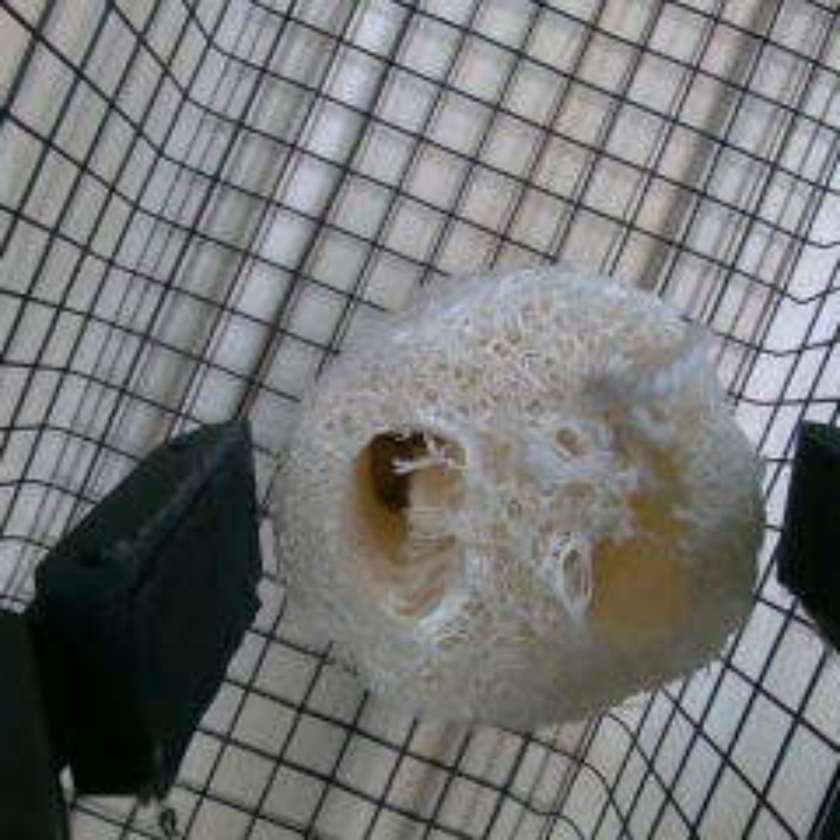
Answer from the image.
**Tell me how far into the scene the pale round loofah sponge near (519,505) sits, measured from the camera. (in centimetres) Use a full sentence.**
Measured from the camera, the pale round loofah sponge near (519,505) is 9.2 centimetres away.

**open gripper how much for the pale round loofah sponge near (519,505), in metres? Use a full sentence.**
Measured across, the pale round loofah sponge near (519,505) comes to 0.056 metres.

